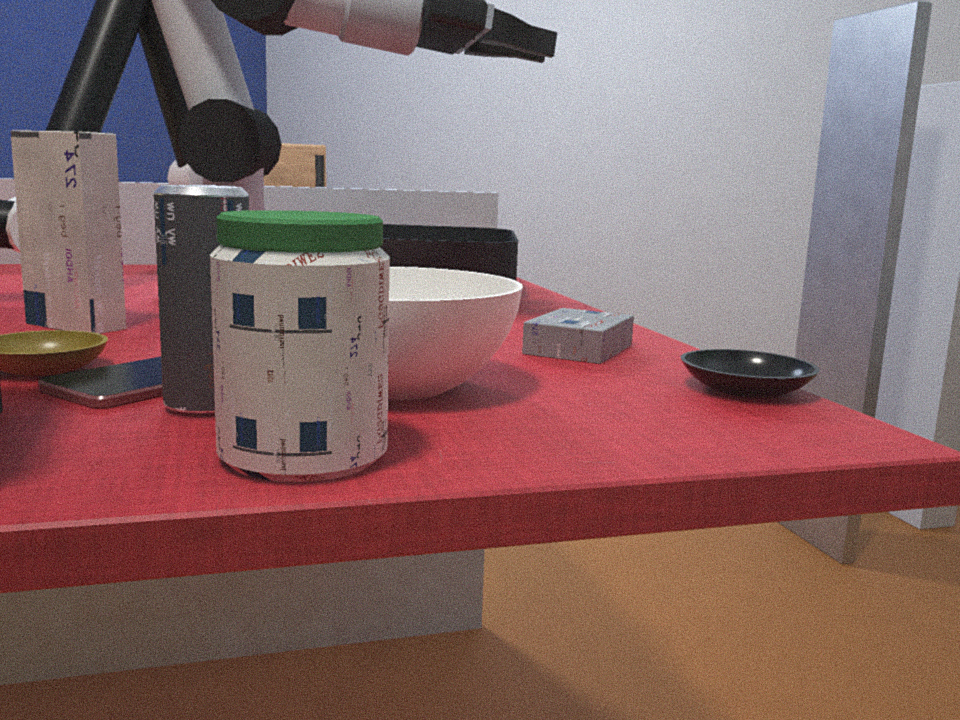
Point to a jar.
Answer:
[300,343]

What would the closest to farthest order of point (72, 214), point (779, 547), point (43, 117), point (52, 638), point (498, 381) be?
point (498, 381) → point (72, 214) → point (52, 638) → point (779, 547) → point (43, 117)

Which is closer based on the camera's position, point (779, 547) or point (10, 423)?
point (10, 423)

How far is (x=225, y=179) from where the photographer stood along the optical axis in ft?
2.57

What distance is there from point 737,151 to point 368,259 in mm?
2949

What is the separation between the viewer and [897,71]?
5.370 ft

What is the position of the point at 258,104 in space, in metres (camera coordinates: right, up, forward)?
(-1.042, 1.202, 4.054)

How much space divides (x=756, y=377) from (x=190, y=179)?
2.300 feet

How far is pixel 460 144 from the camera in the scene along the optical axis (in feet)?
11.93

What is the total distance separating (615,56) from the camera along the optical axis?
325.3cm

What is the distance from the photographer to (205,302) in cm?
49.3

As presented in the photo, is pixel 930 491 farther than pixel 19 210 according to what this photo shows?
No

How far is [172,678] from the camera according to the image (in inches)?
52.88

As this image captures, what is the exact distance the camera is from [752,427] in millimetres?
531

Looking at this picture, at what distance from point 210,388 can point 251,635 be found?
40.29 inches

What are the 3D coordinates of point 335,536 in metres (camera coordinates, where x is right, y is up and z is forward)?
(-0.066, -0.080, 0.392)

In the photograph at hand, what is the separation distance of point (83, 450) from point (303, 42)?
12.621ft

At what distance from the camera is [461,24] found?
2.354ft
